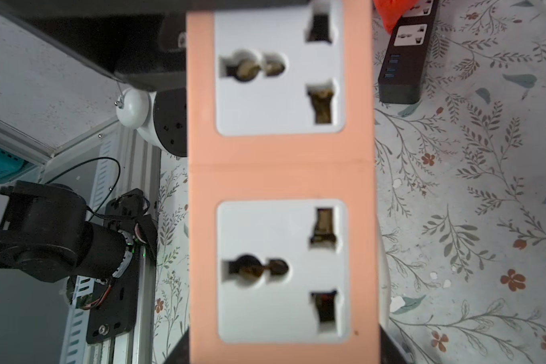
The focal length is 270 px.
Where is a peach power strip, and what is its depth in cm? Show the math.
Location: (285, 327)
Endpoints: (189, 187), (374, 184)
Span in the image = √((374 - 189)² + (187 - 184)²) = 185 px
Real span ≈ 4.3 cm
Depth = focal length · real span / span in the image = 270 · 4.3 / 185 = 6.3 cm
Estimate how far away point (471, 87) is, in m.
0.32
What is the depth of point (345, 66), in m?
0.06
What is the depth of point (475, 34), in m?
0.35
